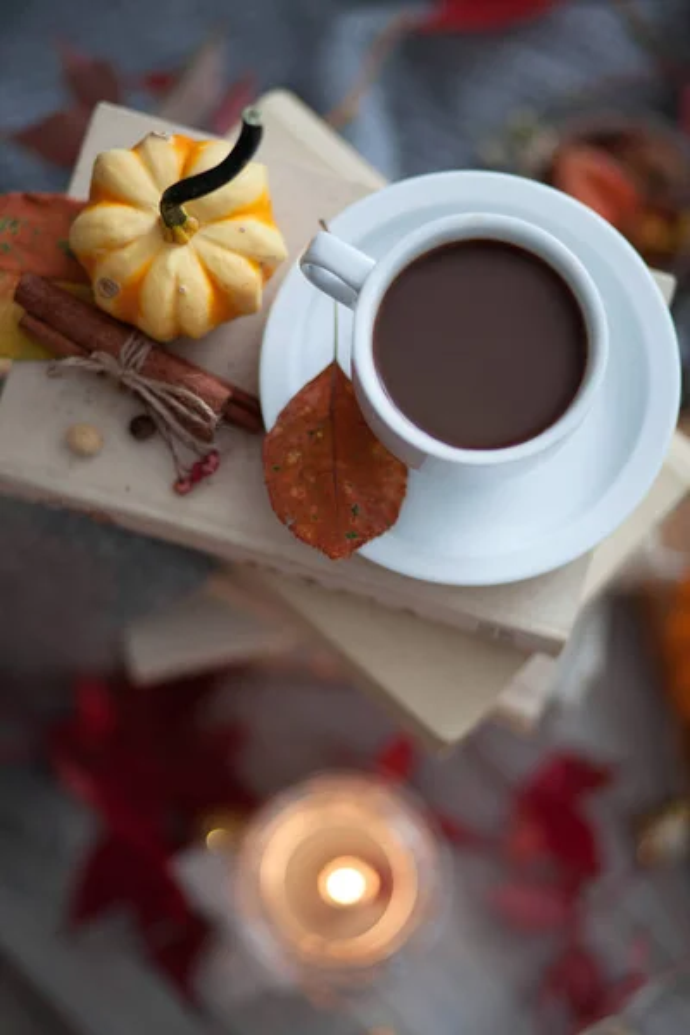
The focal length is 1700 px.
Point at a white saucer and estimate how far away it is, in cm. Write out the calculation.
Pixel: (564, 476)
Edge pixels: (392, 187), (589, 549)
Apparent size = sqrt((589 - 392)^2 + (549 - 187)^2) = 412 px
True size: about 14.7 cm
Depth = focal length * true size / apparent size = 1700 * 14.7 / 412 = 60.7 cm
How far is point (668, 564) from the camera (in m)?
0.839
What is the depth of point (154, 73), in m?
0.871
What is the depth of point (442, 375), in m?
0.575
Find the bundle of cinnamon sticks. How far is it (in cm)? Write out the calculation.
Pixel: (111, 337)
Edge pixels: (14, 294), (263, 421)
Apparent size = sqrt((263 - 14)^2 + (421 - 294)^2) = 280 px
True size: about 10.0 cm
Depth = focal length * true size / apparent size = 1700 * 10.0 / 280 = 60.7 cm
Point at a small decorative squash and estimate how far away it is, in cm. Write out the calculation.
Pixel: (180, 232)
Edge pixels: (116, 316), (259, 121)
Apparent size = sqrt((259 - 116)^2 + (316 - 121)^2) = 242 px
True size: about 8.3 cm
Depth = focal length * true size / apparent size = 1700 * 8.3 / 242 = 58.3 cm
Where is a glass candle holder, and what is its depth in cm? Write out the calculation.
Pixel: (338, 880)
Edge pixels: (266, 965), (409, 797)
Apparent size = sqrt((409 - 266)^2 + (965 - 797)^2) = 221 px
True size: about 10.5 cm
Depth = focal length * true size / apparent size = 1700 * 10.5 / 221 = 80.8 cm
